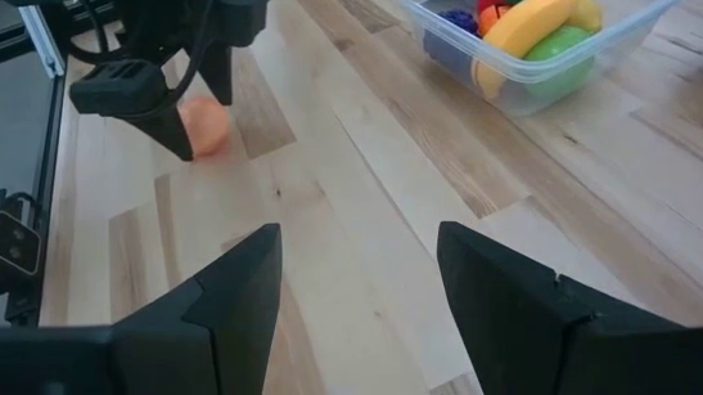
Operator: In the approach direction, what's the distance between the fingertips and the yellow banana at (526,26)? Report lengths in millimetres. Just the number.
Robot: 242
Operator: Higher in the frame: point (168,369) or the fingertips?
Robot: The fingertips.
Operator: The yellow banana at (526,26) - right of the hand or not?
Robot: Yes.
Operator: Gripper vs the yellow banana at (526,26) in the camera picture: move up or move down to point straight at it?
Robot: up
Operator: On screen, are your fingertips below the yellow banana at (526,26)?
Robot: Yes.
